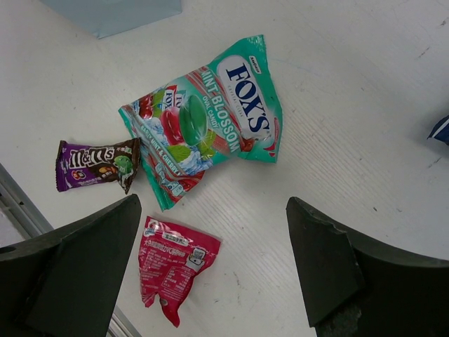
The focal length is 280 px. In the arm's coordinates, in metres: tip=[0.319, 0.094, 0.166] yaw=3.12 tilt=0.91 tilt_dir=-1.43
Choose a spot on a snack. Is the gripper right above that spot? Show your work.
Snack: pixel (83, 165)
Going straight down, the gripper lands at: (247, 188)
Gap right in the image ≈ -0.183 m
Gap up in the image ≈ 0.025 m
Image right, in the arm's axes = (cos(yaw), sin(yaw)) = (cos(3.12), sin(3.12)) = (-1.000, 0.022)
Image up, in the arm's axes = (-sin(yaw), cos(yaw)) = (-0.022, -1.000)
Move = gap right × image right + gap up × image up = -0.183 × (-1.000, 0.022) + 0.025 × (-0.022, -1.000) = (0.182, -0.029) m
New position = tip + move = (0.319, 0.094) + (0.182, -0.029) = (0.501, 0.065) m
Distance to move = √(0.182² + (-0.029)²) = 0.184 m
Lined up (within 0.02 m)? 0.184 ≥ 0.02, so no
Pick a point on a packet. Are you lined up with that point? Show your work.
Packet: pixel (217, 114)
Going straight down, the gripper lands at: (247, 188)
Gap right in the image ≈ -0.023 m
Gap up in the image ≈ 0.072 m
Image right, in the arm's axes = (cos(yaw), sin(yaw)) = (cos(3.12), sin(3.12)) = (-1.000, 0.022)
Image up, in the arm's axes = (-sin(yaw), cos(yaw)) = (-0.022, -1.000)
Move = gap right × image right + gap up × image up = -0.023 × (-1.000, 0.022) + 0.072 × (-0.022, -1.000) = (0.021, -0.073) m
New position = tip + move = (0.319, 0.094) + (0.021, -0.073) = (0.340, 0.021) m
Distance to move = √(0.021² + (-0.073)²) = 0.076 m
Lined up (within 0.02 m)? 0.076 ≥ 0.02, so no
